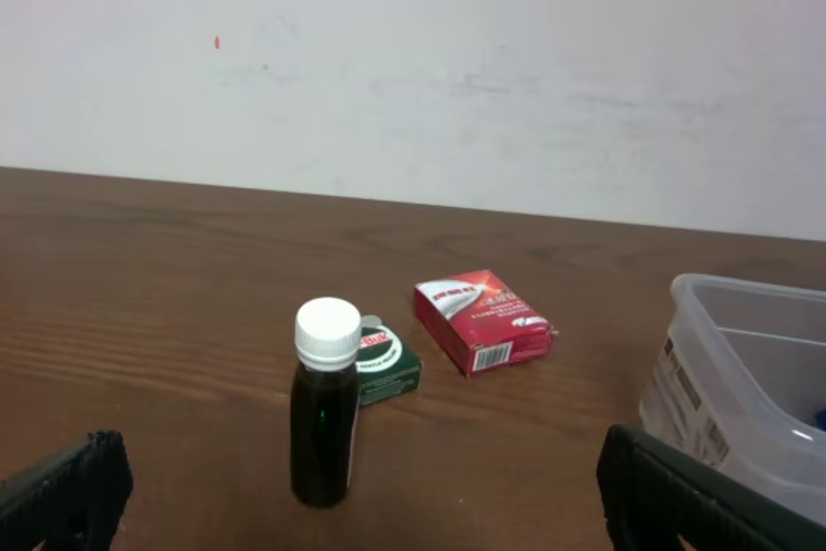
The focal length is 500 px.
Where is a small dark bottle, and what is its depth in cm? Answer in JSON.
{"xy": [326, 323], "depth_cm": 21.4}
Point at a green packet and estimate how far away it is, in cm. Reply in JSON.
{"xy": [387, 361], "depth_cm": 32.4}
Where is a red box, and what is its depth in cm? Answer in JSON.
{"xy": [493, 334], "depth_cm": 34.9}
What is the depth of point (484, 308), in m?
0.370
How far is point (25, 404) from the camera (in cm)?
30.8
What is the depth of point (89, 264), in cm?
45.1
